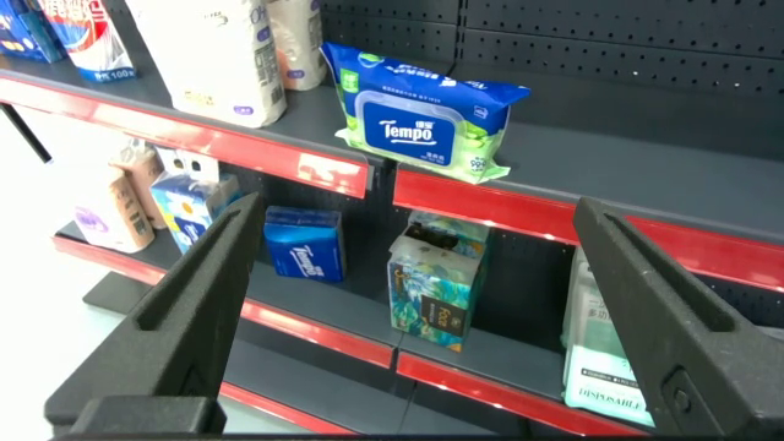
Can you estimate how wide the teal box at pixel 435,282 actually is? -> 13 centimetres
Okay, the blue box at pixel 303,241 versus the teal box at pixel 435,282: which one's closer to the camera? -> the teal box
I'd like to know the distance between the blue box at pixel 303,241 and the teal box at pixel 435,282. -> 24 centimetres
